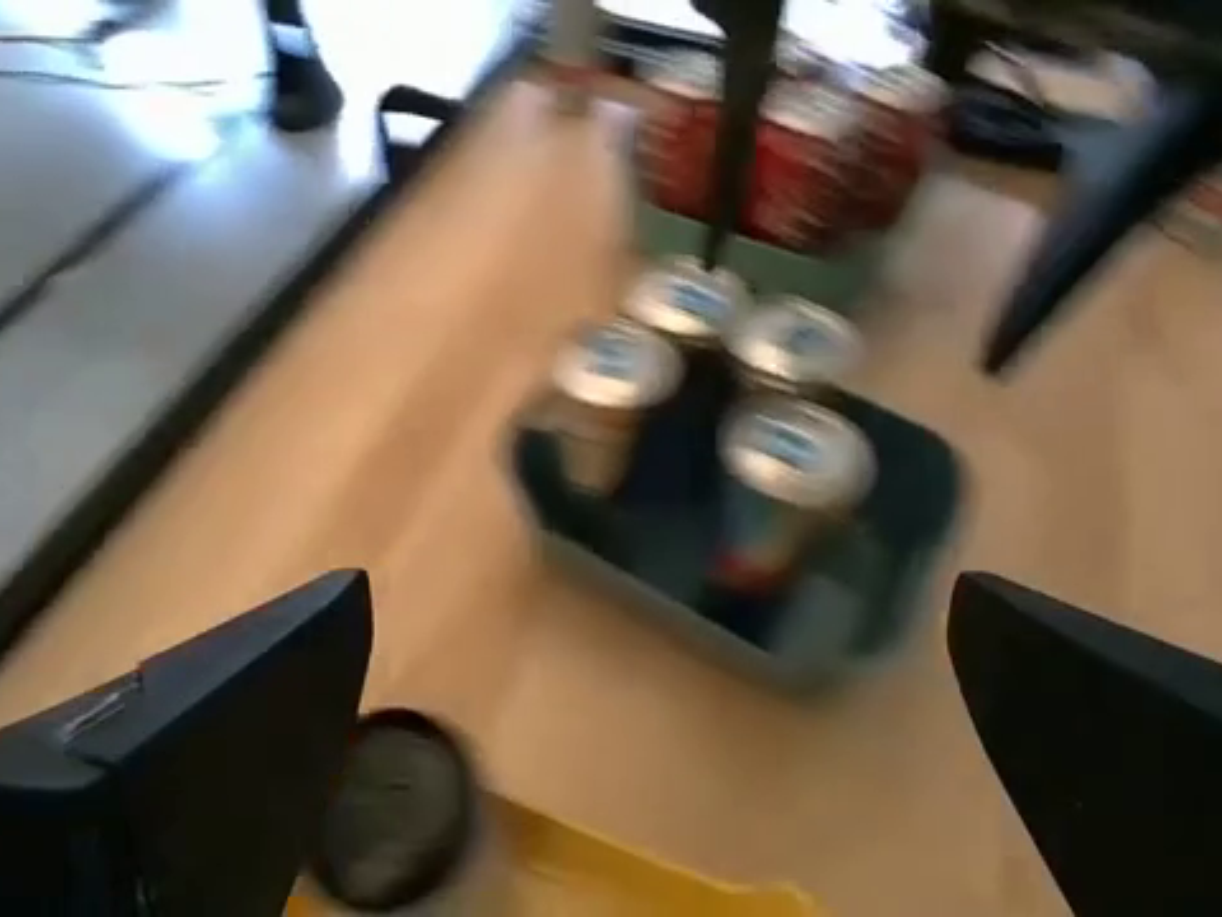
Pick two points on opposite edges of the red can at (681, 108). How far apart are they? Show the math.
Real size ~ 9.8 cm
Opposite edges: (669, 209), (688, 52)
Apparent size = sqrt((688 - 669)**2 + (209 - 52)**2) = 158 px
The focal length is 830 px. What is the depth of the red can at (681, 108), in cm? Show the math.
Distance = focal length * real size / apparent size = 830 * 9.8 / 158 = 51.5 cm
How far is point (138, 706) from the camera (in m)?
0.07
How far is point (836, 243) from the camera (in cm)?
53.6
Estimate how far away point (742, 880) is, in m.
0.36
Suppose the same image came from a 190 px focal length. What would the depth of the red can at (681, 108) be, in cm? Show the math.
Distance = focal length * real size / apparent size = 190 * 9.8 / 158 = 11.8 cm
